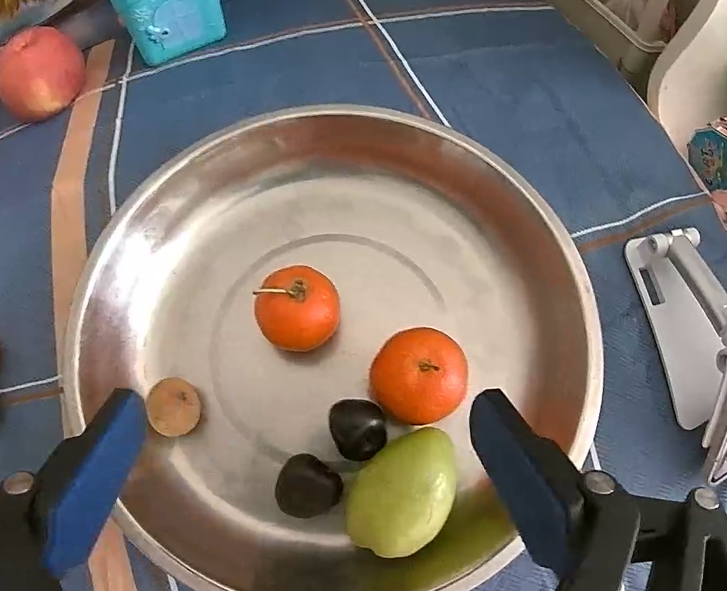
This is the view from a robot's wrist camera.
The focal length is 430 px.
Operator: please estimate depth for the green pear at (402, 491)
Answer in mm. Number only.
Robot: 141
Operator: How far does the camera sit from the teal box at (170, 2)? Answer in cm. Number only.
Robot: 22.9
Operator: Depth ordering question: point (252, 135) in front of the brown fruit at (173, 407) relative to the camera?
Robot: No
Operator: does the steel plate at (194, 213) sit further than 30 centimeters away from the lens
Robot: No
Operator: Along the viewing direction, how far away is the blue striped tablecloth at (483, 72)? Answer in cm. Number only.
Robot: 26.7
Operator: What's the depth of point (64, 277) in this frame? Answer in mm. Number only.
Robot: 200
